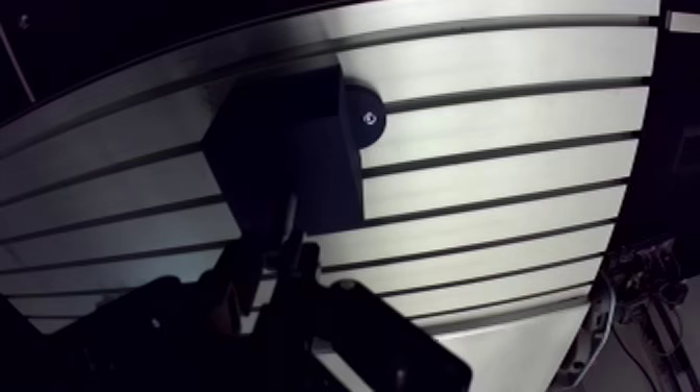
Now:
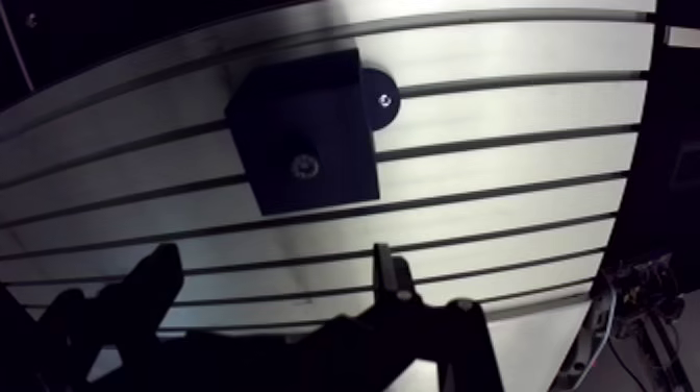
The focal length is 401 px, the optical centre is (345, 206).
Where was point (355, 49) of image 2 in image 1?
[338, 66]
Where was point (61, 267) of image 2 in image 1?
[60, 280]
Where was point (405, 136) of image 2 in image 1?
[394, 151]
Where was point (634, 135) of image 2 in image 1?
[635, 141]
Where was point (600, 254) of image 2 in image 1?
[599, 258]
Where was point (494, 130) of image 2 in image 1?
[488, 143]
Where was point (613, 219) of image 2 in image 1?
[612, 225]
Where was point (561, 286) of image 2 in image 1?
[560, 289]
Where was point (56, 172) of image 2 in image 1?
[47, 192]
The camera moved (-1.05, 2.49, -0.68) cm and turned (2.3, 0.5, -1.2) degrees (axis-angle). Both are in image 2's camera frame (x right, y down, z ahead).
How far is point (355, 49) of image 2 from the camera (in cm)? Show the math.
Same point in image 1: (338, 66)
Lens distortion: too large to triangulate
Depth ≈ 24.7 cm
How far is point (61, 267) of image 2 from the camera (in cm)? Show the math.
Same point in image 1: (60, 280)
Lens distortion: too large to triangulate
Depth ≈ 39.1 cm
